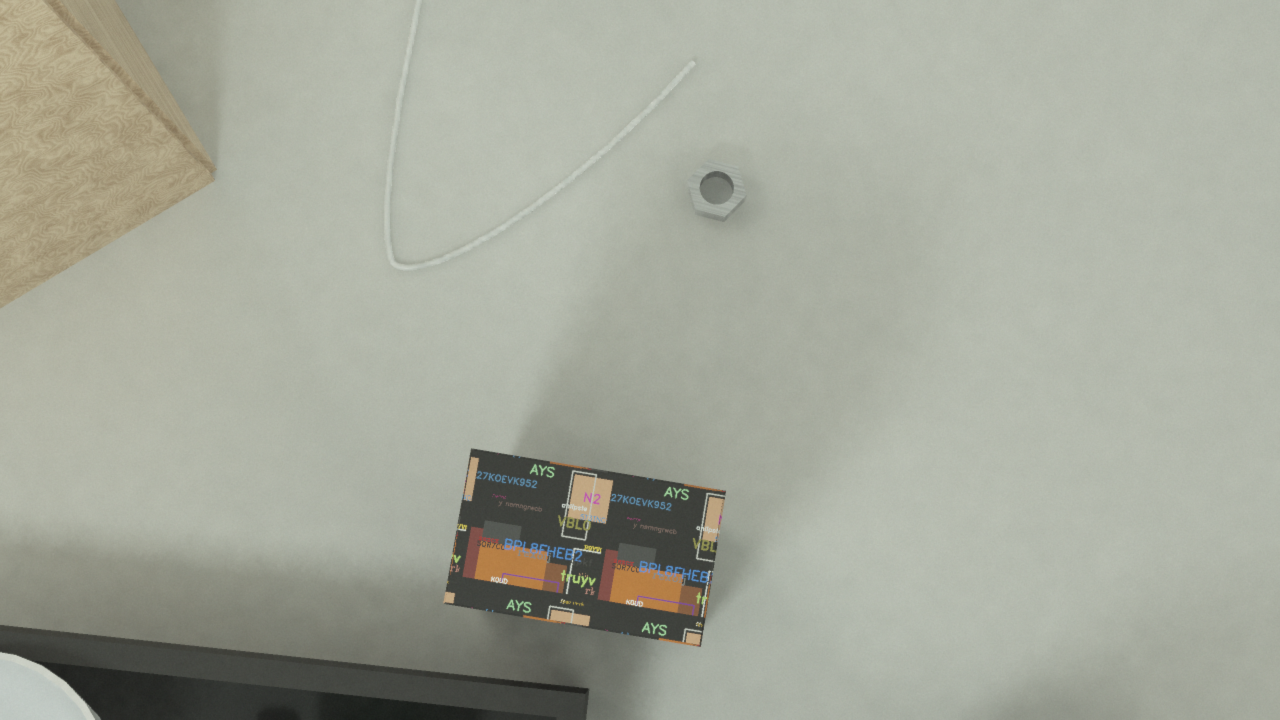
What's the range from the camera to the nut @ x=719, y=172? [centimetres]
99.1
distance camera the box @ x=585, y=547
[centimetres]
80.3
Can you tell how far point x=117, y=309 is from the camera? [centimetres]
99.4
What depth would a depth sensor at the camera report for point x=606, y=625? [centimetres]
79.9
Report the depth value at point x=911, y=587. [centimetres]
97.7
